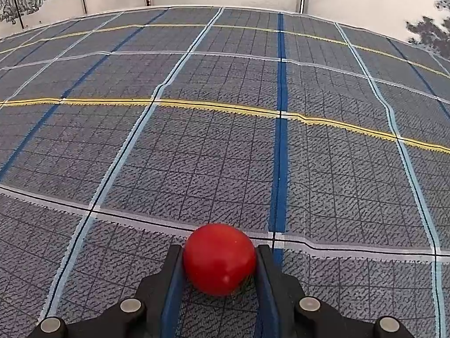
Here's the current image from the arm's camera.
In image terms, the vertical direction the small red tomato seen at [220, 258] must move to reach the grey-blue checked cloth seen at [265, 150] is up.
Judged by distance to the camera, the small red tomato seen at [220, 258] versus the grey-blue checked cloth seen at [265, 150] is closer.
